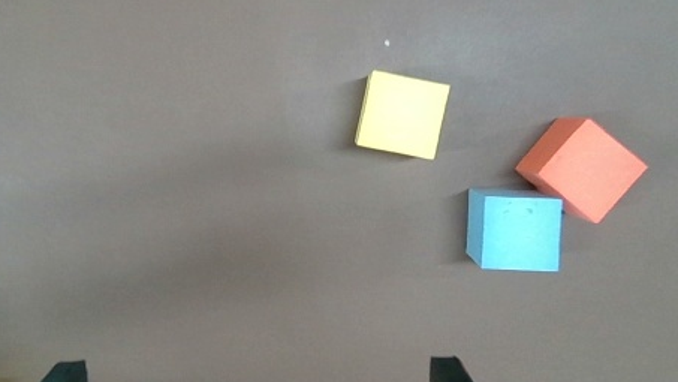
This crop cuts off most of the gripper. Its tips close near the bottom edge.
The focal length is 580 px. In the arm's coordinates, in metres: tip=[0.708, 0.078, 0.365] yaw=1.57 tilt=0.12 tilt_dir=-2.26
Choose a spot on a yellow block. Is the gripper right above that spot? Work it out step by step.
Yellow block: pixel (403, 110)
Going straight down, the gripper lands at: (320, 206)
Error right in the picture: about 0.070 m
Error up in the picture: about 0.085 m
Picture right, in the arm's axes = (cos(yaw), sin(yaw)) = (cos(1.57), sin(1.57)) = (0.001, 1.000)
Picture up, in the arm's axes = (-sin(yaw), cos(yaw)) = (-1.000, 0.001)
Move = error right * picture right + error up * picture up = 0.070 * (0.001, 1.000) + 0.085 * (-1.000, 0.001) = (-0.085, 0.070) m
New position = tip + move = (0.708, 0.078) + (-0.085, 0.070) = (0.623, 0.148) m
Distance to move = sqrt((-0.085)^2 + 0.070^2) = 0.110 m
Lined up (within 0.02 m)? 0.110 >= 0.02, so no
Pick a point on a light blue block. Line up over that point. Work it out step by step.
Light blue block: pixel (512, 223)
Going straight down, the gripper lands at: (320, 206)
Error right in the picture: about 0.156 m
Error up in the picture: about -0.007 m
Picture right, in the arm's axes = (cos(yaw), sin(yaw)) = (cos(1.57), sin(1.57)) = (0.001, 1.000)
Picture up, in the arm's axes = (-sin(yaw), cos(yaw)) = (-1.000, 0.001)
Move = error right * picture right + error up * picture up = 0.156 * (0.001, 1.000) + (-0.007) * (-1.000, 0.001) = (0.007, 0.156) m
New position = tip + move = (0.708, 0.078) + (0.007, 0.156) = (0.715, 0.234) m
Distance to move = sqrt(0.007^2 + 0.156^2) = 0.156 m
Lined up before the move (within 0.02 m)? 0.156 >= 0.02, so no
